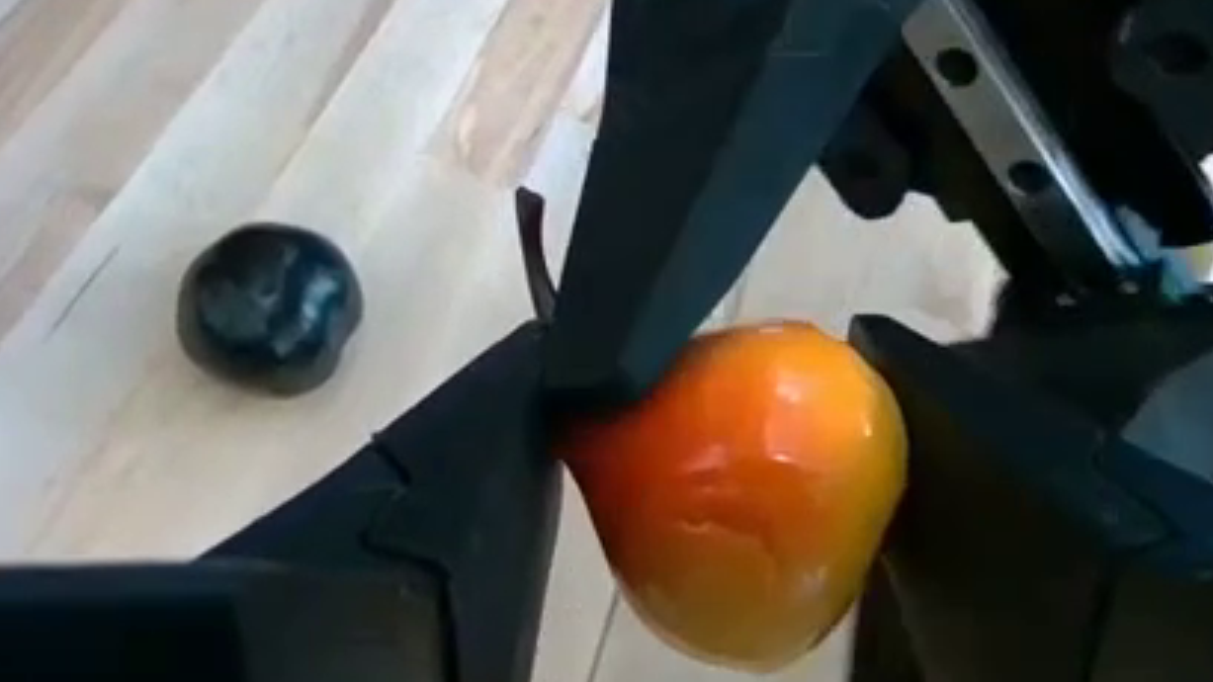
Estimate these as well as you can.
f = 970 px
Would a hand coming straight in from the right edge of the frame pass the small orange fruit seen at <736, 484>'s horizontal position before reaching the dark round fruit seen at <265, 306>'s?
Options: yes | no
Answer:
yes
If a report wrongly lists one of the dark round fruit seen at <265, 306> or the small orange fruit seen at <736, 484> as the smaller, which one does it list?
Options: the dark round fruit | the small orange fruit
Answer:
the dark round fruit
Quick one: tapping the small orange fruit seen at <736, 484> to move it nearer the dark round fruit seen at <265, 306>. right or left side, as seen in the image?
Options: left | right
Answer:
right
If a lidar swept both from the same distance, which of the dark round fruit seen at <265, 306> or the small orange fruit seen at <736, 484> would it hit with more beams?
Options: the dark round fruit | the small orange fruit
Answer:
the dark round fruit
